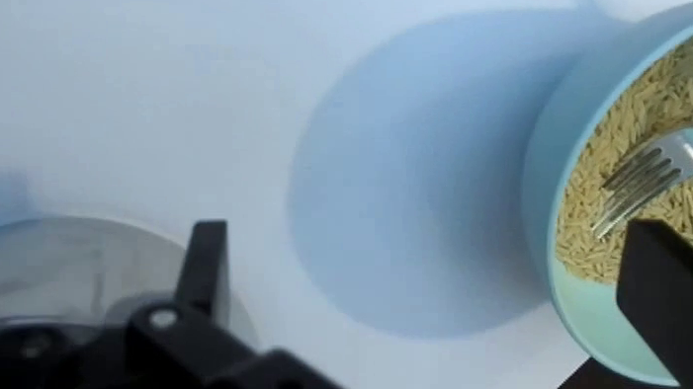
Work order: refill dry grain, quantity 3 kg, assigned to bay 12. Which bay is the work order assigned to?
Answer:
The work order is assigned to bay 12.
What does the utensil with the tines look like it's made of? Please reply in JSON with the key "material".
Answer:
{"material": "metal"}
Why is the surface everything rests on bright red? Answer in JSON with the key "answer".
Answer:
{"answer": "The surface isn't bright red; it looks pale, a whitish blue."}
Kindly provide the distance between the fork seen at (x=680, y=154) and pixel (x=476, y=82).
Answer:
It comes to 8.3 centimeters.
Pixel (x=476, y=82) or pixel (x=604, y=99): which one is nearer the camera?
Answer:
Pixel (x=604, y=99) is closest.
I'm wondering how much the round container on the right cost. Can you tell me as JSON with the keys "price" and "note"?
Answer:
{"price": null, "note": "The photo doesn't show what it cost, so I can't tell."}
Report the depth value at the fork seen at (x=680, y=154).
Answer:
29.4 centimeters or so.
